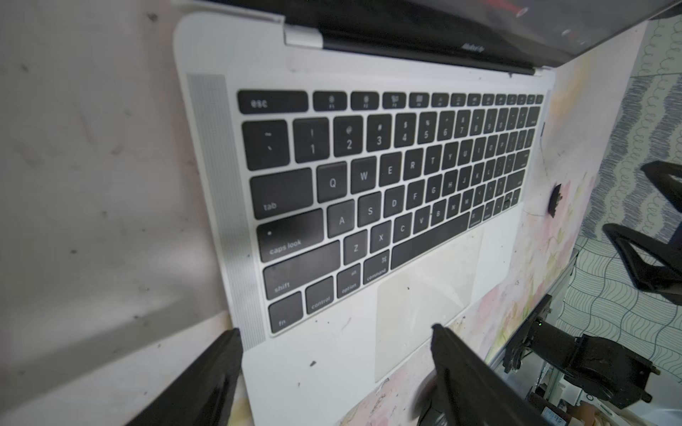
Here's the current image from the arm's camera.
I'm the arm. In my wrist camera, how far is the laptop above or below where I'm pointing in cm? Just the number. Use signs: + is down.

-7.5

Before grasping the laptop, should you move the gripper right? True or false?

True.

